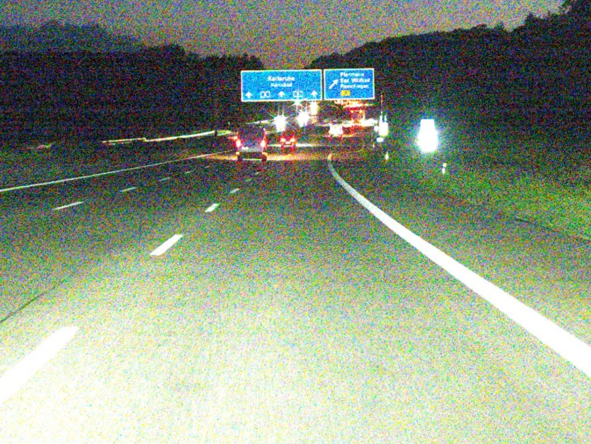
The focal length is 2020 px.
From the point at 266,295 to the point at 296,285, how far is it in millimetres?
1673

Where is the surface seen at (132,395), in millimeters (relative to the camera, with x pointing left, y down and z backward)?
(1023, 1077, -12640)

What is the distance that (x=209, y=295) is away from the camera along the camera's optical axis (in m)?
21.4

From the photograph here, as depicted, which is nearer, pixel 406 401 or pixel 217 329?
pixel 406 401

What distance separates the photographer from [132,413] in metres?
11.7

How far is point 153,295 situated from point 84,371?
7337 millimetres

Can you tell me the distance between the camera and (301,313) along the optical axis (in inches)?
746

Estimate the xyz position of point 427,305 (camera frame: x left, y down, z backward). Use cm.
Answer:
(-131, 82, -2008)

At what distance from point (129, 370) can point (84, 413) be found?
2.30 metres

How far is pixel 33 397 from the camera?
41.1 feet

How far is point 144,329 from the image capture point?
17040mm

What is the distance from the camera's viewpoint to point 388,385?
1344 cm

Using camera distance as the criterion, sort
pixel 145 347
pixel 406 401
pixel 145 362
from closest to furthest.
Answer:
1. pixel 406 401
2. pixel 145 362
3. pixel 145 347

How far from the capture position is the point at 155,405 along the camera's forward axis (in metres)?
12.2

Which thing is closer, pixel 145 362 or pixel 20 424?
pixel 20 424

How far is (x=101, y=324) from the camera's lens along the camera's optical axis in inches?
697

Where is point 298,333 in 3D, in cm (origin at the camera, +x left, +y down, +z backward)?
(-2, 93, -1703)

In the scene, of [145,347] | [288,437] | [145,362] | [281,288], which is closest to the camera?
[288,437]

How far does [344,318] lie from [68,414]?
23.3 feet

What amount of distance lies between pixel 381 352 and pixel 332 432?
14.4ft

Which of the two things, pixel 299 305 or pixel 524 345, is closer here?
pixel 524 345

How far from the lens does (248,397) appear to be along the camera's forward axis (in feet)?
41.3

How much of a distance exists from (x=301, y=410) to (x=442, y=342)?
4.60m
